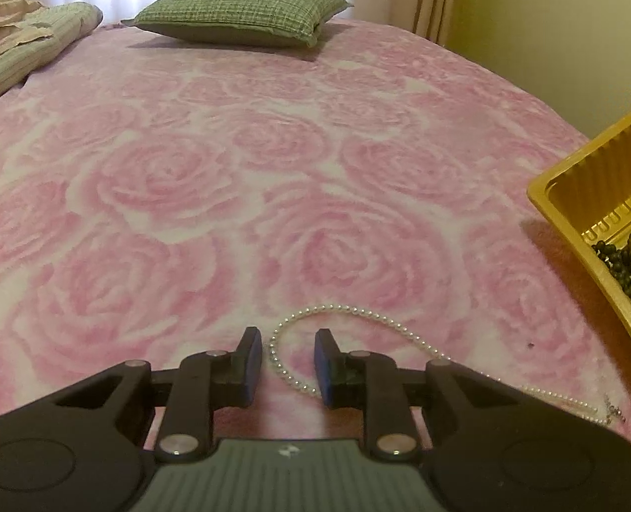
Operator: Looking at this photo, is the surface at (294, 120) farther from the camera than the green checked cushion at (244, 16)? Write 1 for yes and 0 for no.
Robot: 0
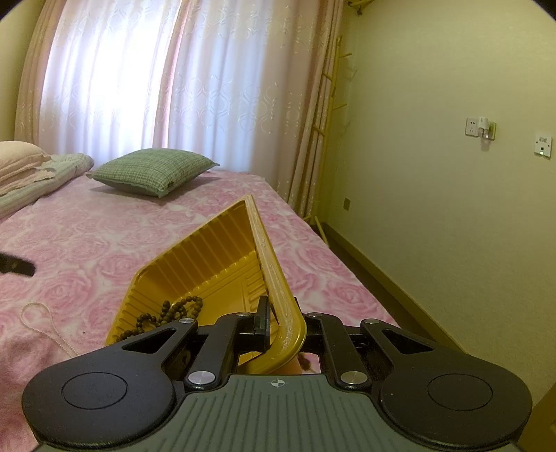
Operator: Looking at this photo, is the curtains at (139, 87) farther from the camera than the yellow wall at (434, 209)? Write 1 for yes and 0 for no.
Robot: 1
